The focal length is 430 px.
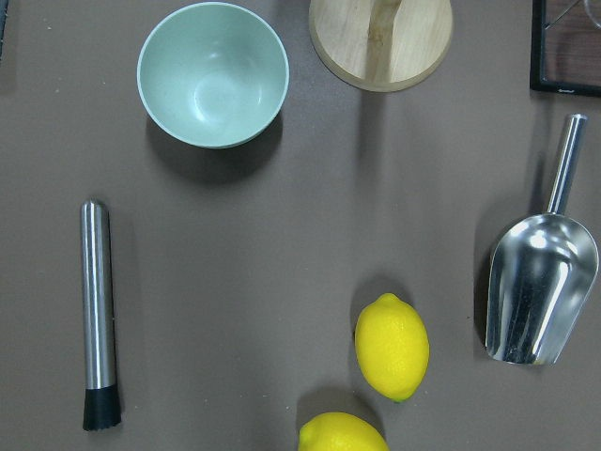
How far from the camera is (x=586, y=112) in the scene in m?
0.454

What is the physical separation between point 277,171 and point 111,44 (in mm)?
214

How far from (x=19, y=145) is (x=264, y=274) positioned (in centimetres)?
27.5

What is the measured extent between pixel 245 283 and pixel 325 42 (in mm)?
255

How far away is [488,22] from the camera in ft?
1.512

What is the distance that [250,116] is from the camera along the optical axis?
0.427m

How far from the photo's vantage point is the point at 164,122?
1.269 feet

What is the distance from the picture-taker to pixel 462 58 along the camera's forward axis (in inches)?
17.94

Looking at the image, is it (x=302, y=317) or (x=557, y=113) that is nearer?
(x=302, y=317)

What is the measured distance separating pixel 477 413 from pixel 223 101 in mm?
394

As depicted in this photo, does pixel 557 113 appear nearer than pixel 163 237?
No

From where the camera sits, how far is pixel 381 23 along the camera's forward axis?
1.443ft

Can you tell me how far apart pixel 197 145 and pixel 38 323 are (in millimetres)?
231

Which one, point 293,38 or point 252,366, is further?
point 293,38

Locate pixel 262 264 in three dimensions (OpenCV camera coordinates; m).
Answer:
(-0.038, 0.040, 0.426)

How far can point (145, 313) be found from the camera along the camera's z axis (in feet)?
1.367

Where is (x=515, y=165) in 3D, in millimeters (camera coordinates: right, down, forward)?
(219, -60, 446)

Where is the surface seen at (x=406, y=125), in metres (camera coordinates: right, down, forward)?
(0.107, -0.101, 0.446)

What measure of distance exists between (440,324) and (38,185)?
0.418 m

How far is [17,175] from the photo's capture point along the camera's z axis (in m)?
0.426

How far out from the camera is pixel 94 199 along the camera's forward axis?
42.6 centimetres
